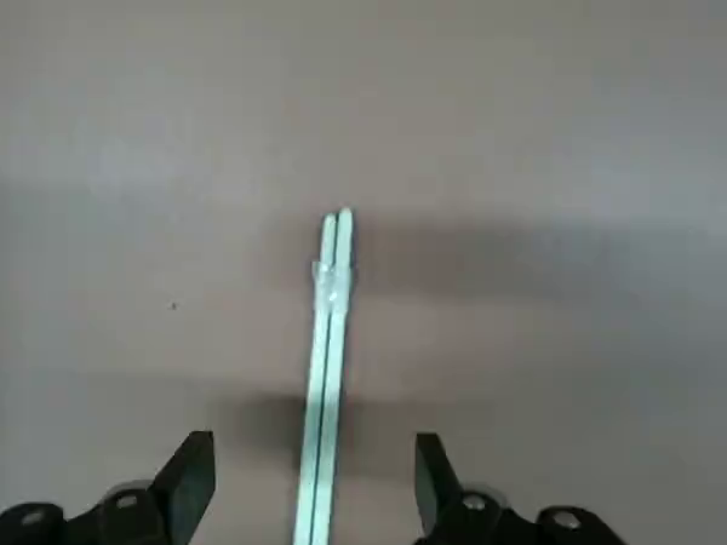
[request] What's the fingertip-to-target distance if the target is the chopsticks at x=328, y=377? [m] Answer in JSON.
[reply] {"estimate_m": 0.041}
